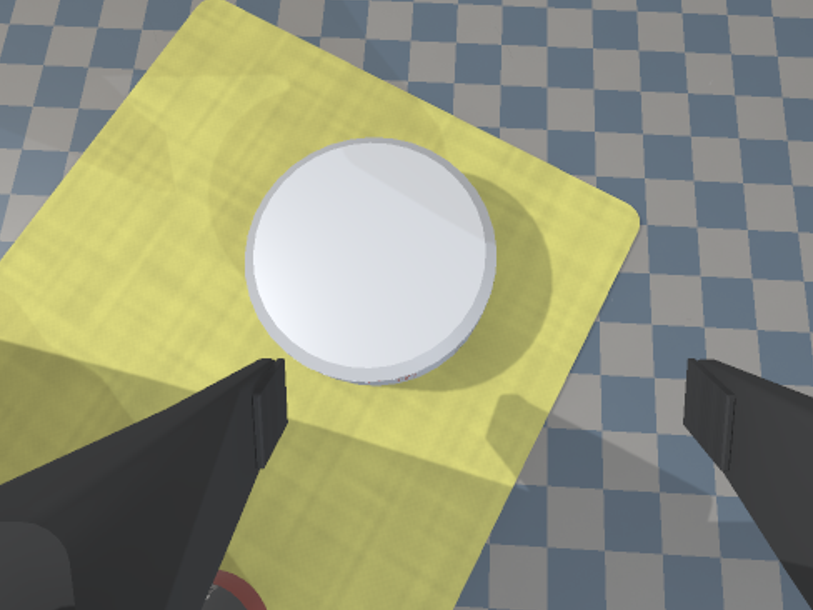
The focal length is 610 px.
sideways + vertical offset from gripper axis to the can
Use meters. Answer in a sentence.
I'd say 0.033 m to the left and 0.018 m up.

What's the lateral misalignment of the point at (502, 85) relative to the jaws? Use meters. Tell me briefly.
Close to 0.015 m to the right.

Please report the up or down distance, in the wrist camera image, between the gripper's pointing line and the point at (502, 85). Use meters. Answer in a sentence.
That's 0.079 m up, gripper frame.

Where is the point at (568, 219) left-right relative to the gripper fingers, and how far? Use meters. Tell me briefly.
Roughly 0.040 m to the right for the point at (568, 219).

What's the depth to the can? Use meters. Answer in a sentence.
The camera is 0.202 m from the can.

Please estimate how far the point at (389, 240) lies ahead of the gripper tips along its pointing axis. Use meters. Tell me briefly.
0.063 m forward.

